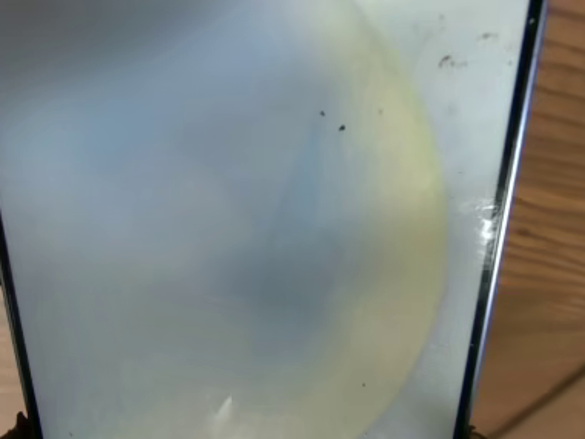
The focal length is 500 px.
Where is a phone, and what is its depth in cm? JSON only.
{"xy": [246, 151], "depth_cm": 6.5}
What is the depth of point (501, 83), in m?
0.063
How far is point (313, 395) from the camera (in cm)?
7.9
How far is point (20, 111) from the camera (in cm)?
6.2
